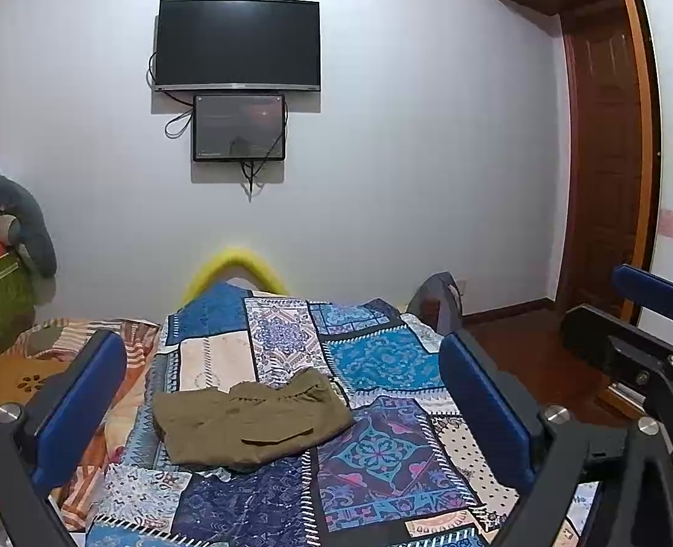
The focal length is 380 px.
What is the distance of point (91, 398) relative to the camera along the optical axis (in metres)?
0.09

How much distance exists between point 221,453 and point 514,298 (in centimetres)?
228.2

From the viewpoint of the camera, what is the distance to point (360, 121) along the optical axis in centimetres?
168.9

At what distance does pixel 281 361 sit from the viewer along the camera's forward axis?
2.698ft

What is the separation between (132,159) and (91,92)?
15.13 inches

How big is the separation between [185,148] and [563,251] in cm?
239.7

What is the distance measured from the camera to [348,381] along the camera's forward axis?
0.74 metres

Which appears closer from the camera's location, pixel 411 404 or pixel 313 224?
pixel 411 404

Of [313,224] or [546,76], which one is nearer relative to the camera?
[313,224]

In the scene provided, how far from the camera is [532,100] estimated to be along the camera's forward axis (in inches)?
78.42

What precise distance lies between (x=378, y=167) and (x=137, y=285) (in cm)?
128.4

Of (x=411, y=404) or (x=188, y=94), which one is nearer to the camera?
(x=411, y=404)

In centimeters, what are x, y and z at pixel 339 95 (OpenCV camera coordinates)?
(3.3, -81.8, 162.4)

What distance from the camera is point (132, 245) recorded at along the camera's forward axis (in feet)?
5.01

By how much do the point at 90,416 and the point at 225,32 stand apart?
5.495ft

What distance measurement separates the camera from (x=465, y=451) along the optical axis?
1.725ft

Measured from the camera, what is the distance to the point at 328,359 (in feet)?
2.79

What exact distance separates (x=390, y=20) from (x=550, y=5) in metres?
1.21

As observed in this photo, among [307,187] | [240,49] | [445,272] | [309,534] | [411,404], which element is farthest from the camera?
[445,272]

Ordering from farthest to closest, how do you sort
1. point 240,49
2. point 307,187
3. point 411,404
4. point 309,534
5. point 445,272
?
point 445,272 > point 307,187 > point 240,49 > point 411,404 > point 309,534

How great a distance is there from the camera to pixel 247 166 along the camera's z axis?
159.2 centimetres

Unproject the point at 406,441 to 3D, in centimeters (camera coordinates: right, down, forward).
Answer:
(11.2, 25.5, 53.1)

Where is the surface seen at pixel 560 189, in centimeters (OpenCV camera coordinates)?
(155.5, -51.3, 222.1)
